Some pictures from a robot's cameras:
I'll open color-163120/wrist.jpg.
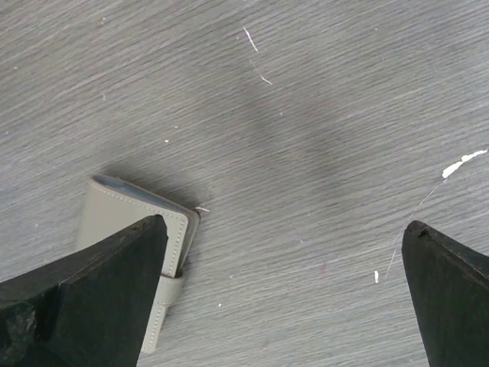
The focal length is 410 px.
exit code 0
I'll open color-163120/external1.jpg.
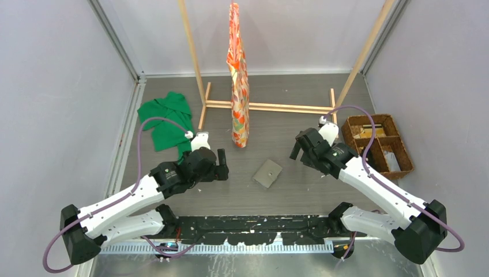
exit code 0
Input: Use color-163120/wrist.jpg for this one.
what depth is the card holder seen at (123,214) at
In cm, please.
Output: 26.4 centimetres
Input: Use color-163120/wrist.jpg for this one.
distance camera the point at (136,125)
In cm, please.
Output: 27.8 centimetres
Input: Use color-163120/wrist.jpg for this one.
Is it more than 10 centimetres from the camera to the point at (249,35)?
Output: yes
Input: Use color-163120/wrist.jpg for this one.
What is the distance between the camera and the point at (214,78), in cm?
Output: 25.9 centimetres
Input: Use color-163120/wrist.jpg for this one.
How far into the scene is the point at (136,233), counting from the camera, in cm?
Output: 13.1 centimetres
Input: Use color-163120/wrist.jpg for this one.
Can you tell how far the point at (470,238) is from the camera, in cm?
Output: 23.8 centimetres
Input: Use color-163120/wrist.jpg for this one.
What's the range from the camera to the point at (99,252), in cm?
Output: 11.3 centimetres
